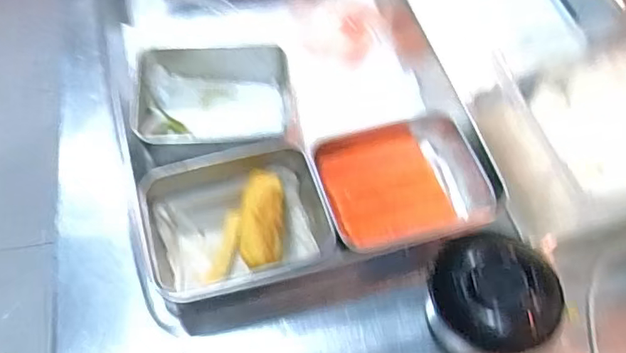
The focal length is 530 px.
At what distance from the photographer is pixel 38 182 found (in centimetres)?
153.6

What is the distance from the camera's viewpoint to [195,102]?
0.515 meters

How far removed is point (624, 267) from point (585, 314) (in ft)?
0.213

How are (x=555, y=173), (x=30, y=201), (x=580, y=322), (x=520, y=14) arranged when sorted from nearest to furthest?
1. (x=555, y=173)
2. (x=580, y=322)
3. (x=520, y=14)
4. (x=30, y=201)

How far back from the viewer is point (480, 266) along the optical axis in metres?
0.377

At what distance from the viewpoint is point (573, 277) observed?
1.459 ft

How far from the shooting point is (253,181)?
41.4 centimetres

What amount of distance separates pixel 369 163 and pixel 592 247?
0.684ft

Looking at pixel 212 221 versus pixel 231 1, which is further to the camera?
pixel 231 1

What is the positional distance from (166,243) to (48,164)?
1.318 metres

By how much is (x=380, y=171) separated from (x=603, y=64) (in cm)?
22.5

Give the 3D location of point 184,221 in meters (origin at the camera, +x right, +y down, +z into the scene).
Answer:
(-0.109, 0.038, 0.445)

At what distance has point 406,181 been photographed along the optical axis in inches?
17.92

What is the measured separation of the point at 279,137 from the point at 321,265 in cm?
11.4

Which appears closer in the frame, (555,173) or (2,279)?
(555,173)

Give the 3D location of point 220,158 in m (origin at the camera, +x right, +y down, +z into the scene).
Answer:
(-0.075, -0.015, 0.427)

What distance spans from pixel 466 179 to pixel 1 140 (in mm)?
1562

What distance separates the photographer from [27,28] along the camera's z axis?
65.10 inches

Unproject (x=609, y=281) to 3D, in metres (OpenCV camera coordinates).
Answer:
(0.257, 0.091, 0.456)

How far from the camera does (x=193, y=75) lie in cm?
51.0

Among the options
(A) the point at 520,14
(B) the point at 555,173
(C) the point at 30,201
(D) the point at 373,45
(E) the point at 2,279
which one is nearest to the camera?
(B) the point at 555,173

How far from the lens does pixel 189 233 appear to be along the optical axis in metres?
0.449

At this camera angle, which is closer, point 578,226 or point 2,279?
point 578,226
